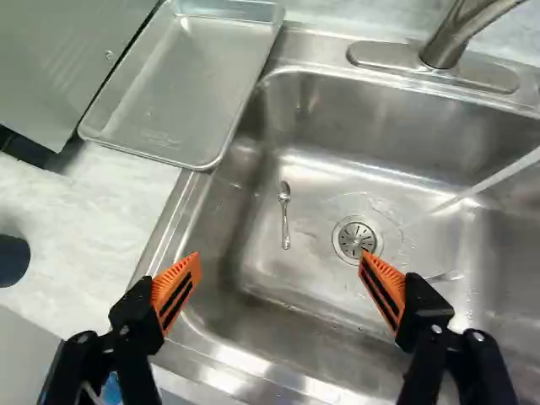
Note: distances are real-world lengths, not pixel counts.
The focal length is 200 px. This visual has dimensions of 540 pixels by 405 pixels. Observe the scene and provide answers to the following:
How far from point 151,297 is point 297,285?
33.6cm

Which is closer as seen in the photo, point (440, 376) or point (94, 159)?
point (440, 376)

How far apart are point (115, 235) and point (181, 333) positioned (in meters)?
0.149

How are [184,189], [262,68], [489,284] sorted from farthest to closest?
[489,284] → [262,68] → [184,189]

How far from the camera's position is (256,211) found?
1.426 ft

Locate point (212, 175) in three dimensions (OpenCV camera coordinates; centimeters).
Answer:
(-8.8, -4.8, 26.4)

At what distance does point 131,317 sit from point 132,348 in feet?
0.051

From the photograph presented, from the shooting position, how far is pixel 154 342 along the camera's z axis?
0.372 ft

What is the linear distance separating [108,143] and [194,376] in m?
0.314

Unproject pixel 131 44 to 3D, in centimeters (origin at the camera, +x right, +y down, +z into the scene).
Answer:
(-23.4, -26.6, 30.7)

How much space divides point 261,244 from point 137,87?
0.347 meters

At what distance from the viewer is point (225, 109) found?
27.9 cm

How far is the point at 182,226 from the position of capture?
250 mm

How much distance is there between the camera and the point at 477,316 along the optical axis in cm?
35.4

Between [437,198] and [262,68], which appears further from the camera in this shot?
[437,198]

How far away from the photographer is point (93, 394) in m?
0.088

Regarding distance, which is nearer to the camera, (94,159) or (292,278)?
(94,159)

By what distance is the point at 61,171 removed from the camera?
0.916ft

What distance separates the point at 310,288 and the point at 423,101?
375 mm

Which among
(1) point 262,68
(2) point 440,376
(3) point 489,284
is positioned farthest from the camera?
(3) point 489,284

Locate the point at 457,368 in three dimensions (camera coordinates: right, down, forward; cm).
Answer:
(9.4, 8.2, 9.9)

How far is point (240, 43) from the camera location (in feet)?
1.013

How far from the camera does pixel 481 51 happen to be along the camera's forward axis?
283 mm
